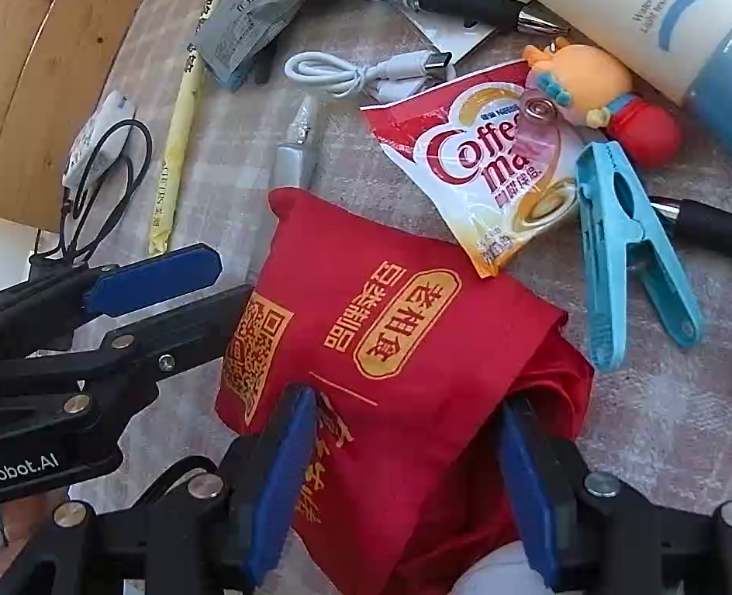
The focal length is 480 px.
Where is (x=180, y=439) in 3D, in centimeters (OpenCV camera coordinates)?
(-9.4, 7.1, 22.0)

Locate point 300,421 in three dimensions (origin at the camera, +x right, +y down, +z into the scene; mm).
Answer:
(-15, 27, 103)

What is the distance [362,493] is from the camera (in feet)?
0.353

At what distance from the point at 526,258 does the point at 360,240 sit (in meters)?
0.047

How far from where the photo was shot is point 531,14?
12.1 cm

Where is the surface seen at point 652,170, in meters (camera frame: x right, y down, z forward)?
(0.076, -0.033, 0.108)

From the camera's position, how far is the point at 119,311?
177mm

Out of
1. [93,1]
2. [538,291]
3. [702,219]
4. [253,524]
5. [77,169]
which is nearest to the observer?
[253,524]

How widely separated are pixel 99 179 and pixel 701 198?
36.7cm

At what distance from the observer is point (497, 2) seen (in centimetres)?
12.4

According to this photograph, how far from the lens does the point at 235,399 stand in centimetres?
13.4

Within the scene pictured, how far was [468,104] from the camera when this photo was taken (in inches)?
4.85

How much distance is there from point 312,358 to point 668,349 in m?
0.090

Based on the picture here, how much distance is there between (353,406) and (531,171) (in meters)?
0.074

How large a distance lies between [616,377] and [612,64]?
80 millimetres

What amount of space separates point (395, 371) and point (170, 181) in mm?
187

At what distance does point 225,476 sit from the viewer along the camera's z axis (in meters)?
0.082

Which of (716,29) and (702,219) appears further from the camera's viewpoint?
(702,219)

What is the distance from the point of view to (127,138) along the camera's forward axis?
0.993 ft

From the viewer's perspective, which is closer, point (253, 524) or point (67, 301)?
point (253, 524)

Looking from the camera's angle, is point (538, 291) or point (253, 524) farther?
point (538, 291)

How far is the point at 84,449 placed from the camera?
9.3 cm

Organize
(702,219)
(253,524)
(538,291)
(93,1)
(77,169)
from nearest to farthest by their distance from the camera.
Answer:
(253,524) → (702,219) → (538,291) → (77,169) → (93,1)
